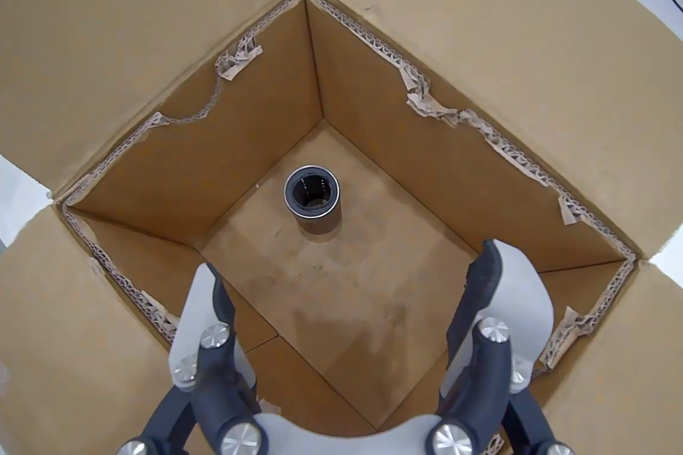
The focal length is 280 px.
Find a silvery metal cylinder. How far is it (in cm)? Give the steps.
Location: (312, 191)
Edge pixels: (286, 202), (339, 198)
Apparent span = √((339 - 286)² + (202 - 198)²) = 53 px
Actual span ≈ 4.8 cm
Distance = focal length · actual span / apparent span = 280 · 4.8 / 53 = 25.4 cm
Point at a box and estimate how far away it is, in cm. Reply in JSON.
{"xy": [475, 98], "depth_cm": 17.2}
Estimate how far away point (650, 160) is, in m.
0.16
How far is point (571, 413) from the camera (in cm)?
14.7
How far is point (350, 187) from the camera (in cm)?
32.8
